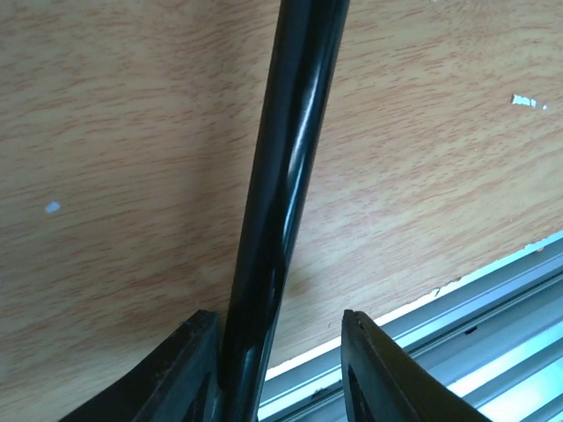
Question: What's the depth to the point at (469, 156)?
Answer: 0.119 m

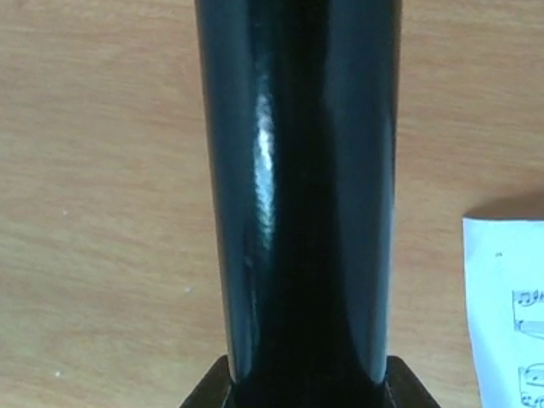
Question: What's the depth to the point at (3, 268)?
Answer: 0.407 m

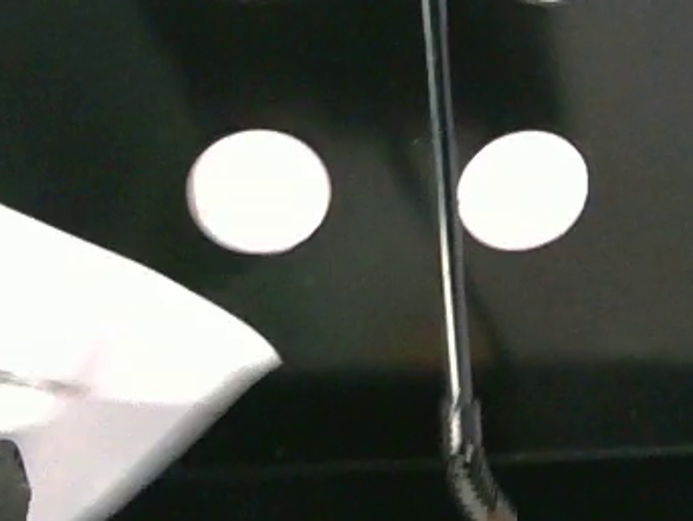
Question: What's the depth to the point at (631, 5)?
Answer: 0.113 m

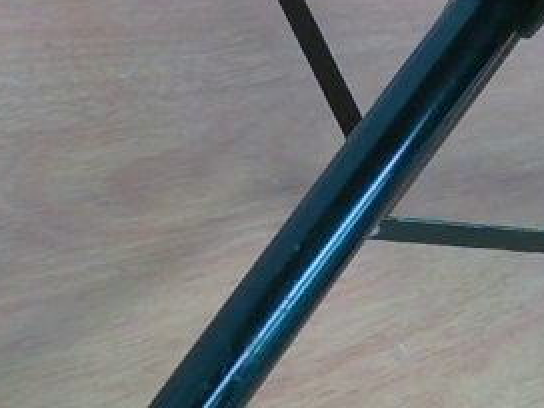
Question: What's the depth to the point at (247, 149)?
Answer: 0.301 m

